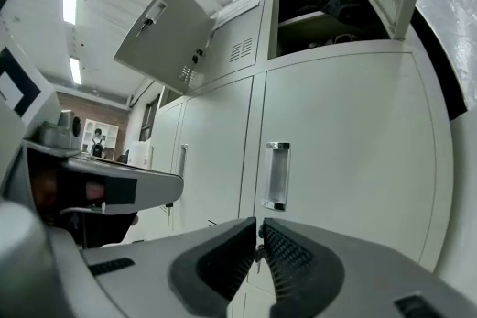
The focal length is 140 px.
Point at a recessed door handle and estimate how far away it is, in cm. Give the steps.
Position in the image: (276, 175)
Edge pixels: (274, 209), (278, 142)
Apparent span = sqrt((278 - 274)^2 + (209 - 142)^2) = 67 px
True span ≈ 10.6 cm
Depth = focal length * true span / apparent span = 140 * 10.6 / 67 = 22.1 cm
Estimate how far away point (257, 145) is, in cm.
24.2
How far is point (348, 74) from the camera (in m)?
0.173
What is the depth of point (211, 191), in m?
0.289
